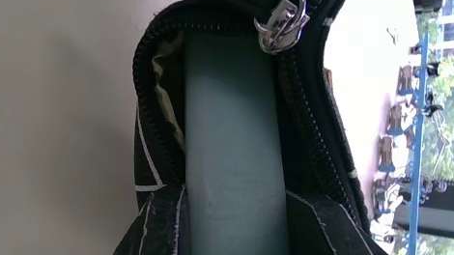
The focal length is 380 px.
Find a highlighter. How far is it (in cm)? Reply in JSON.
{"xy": [238, 194], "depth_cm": 8.6}
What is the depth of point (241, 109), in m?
0.089
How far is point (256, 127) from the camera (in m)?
0.089
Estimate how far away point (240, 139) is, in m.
0.088
